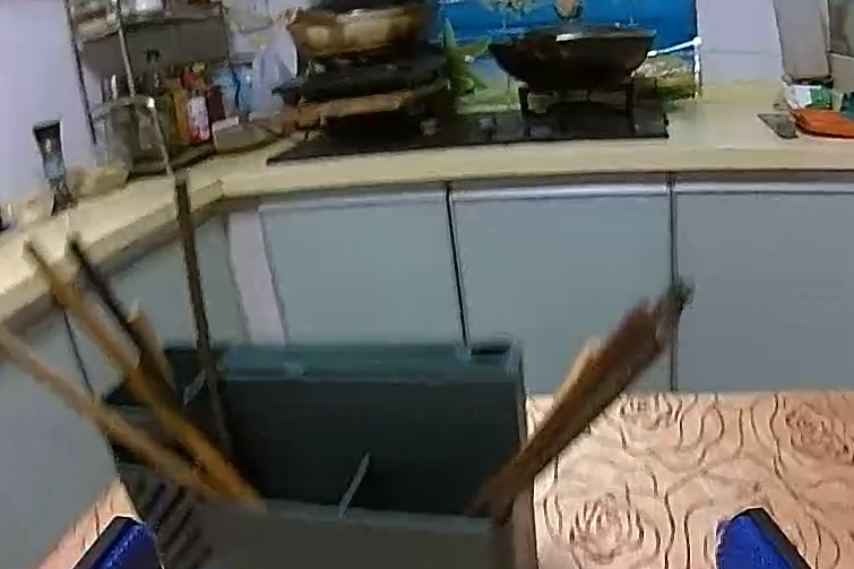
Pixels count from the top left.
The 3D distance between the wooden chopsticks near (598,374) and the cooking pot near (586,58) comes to 105.6 cm.
